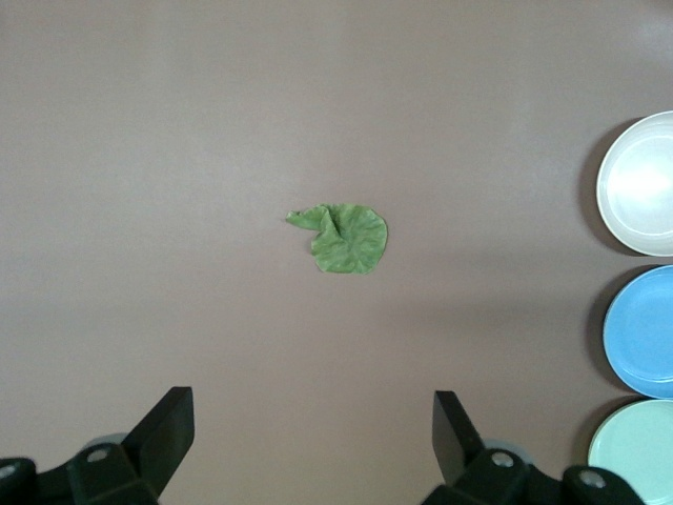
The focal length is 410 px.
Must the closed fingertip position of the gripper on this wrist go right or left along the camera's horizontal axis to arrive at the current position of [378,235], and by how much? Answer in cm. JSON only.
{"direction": "right", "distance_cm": 6.6}

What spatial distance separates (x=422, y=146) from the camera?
0.586 m

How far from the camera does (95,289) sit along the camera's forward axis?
622 mm

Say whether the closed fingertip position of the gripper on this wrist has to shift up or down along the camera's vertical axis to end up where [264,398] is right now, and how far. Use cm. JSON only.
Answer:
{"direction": "down", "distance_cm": 15.7}

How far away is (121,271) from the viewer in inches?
24.34

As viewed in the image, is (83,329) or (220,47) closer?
(220,47)

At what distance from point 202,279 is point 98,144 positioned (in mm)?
251

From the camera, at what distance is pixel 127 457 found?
10.7cm

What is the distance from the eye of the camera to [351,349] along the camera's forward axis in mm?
619

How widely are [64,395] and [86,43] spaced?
1.758 ft

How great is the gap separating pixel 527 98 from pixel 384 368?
44.5cm

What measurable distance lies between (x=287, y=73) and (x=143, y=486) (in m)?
0.586

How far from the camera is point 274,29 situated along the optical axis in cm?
57.6

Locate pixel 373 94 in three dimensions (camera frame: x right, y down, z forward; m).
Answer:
(0.049, -0.233, 0.581)

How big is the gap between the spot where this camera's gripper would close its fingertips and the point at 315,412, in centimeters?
50.1

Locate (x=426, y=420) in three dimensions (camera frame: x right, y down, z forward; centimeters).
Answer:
(13.4, 25.2, 62.6)

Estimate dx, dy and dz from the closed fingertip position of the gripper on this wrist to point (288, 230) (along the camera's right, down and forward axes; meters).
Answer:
(-0.065, -0.101, 0.440)

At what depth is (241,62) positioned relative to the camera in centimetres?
58.2

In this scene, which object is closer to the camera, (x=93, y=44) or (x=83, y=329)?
(x=93, y=44)

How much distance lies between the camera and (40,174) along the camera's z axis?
1.990 ft

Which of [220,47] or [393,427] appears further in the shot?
[393,427]

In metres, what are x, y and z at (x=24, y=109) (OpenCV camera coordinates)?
(-0.465, -0.217, 0.597)

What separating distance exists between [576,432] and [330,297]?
43.2 cm

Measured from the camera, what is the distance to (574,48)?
56.6 cm

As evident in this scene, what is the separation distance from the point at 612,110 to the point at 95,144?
751 millimetres
